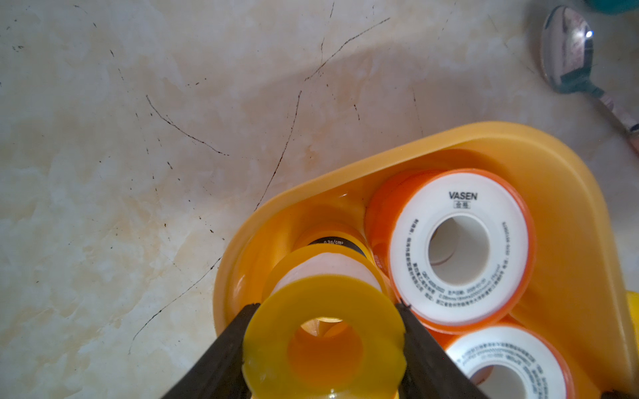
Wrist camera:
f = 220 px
Out of the spoon at [566, 51] and point [403, 239], the one further from the camera is the spoon at [566, 51].
Along the camera's viewing axis, point [142, 16] is 136 mm out.
The distance from the camera to the all-yellow spool at [324, 297] is 71 mm.
